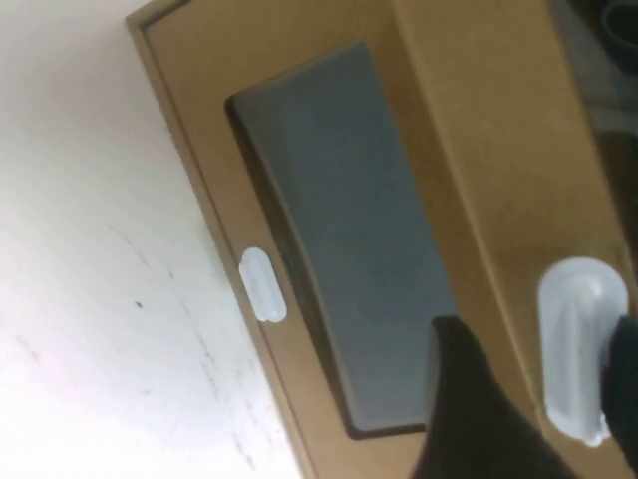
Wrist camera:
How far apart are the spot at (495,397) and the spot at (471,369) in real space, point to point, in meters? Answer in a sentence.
The direct distance between the spot at (495,397) and the spot at (471,369) works out to 0.008 m.

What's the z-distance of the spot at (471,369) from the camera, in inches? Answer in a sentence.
The spot at (471,369) sits 3.6 in from the camera.

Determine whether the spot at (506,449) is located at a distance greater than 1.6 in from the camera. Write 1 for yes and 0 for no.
1

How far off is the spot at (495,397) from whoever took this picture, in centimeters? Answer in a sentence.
The distance from the camera to the spot at (495,397) is 8.3 cm.

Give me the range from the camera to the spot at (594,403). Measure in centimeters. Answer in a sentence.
In this image, the depth of the spot at (594,403) is roughly 12.3 cm.

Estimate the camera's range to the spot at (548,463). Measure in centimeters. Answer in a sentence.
From the lens, the spot at (548,463) is about 6.7 cm away.

